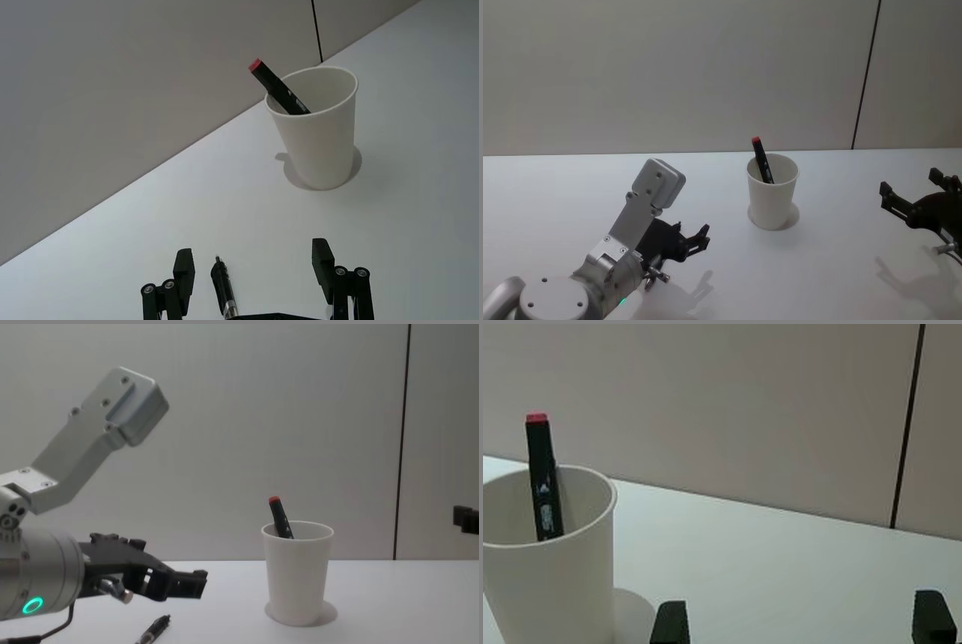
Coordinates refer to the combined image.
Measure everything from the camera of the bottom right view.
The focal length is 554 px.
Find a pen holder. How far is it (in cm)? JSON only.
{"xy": [540, 584], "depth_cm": 29.7}
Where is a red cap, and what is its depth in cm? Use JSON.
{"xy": [538, 418], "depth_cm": 34.2}
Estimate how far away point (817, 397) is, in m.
0.472
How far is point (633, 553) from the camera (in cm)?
46.0
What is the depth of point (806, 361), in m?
0.460
